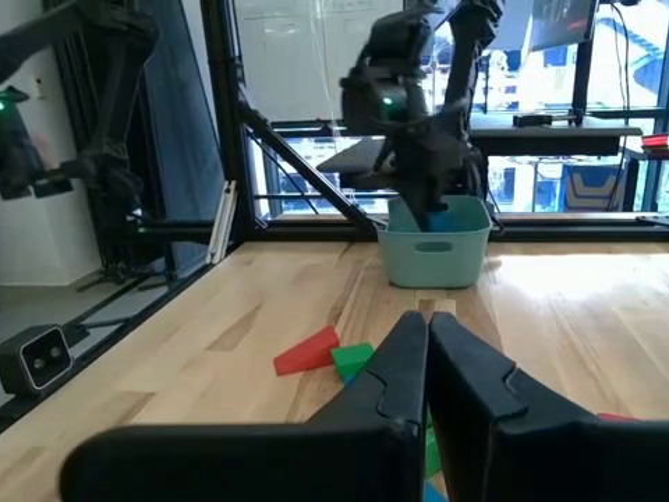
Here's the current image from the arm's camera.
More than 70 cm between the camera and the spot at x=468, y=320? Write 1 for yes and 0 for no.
0
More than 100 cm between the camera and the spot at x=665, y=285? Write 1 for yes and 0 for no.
0
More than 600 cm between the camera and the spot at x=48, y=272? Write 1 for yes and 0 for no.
0
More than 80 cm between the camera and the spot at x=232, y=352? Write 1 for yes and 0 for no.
0
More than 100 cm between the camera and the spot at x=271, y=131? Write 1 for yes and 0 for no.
0
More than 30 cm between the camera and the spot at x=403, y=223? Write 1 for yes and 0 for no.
1
